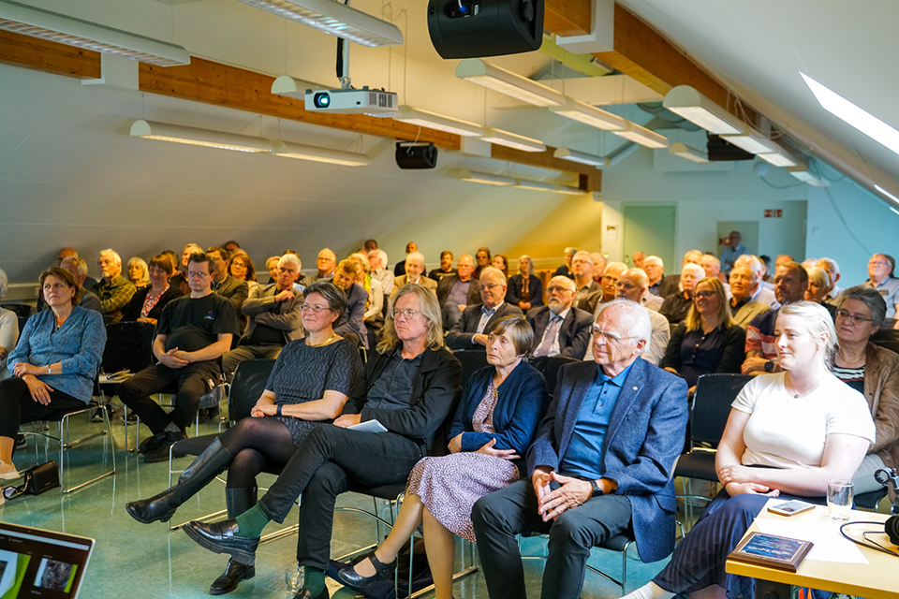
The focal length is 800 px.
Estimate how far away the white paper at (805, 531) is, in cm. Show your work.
Endpoints: (755, 520), (869, 562)
Actual span ≈ 32.7 cm
Span in the image = sqrt((869 - 755)^2 + (562 - 520)^2) = 121 px
Distance from the camera = focal length * actual span / span in the image = 800 * 32.7 / 121 = 216.2 cm
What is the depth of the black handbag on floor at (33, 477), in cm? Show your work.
Endpoints: (3, 493), (58, 471)
Actual span ≈ 33.8 cm
Span in the image = sqrt((58 - 3)^2 + (493 - 471)^2) = 59 px
Distance from the camera = focal length * actual span / span in the image = 800 * 33.8 / 59 = 458.3 cm
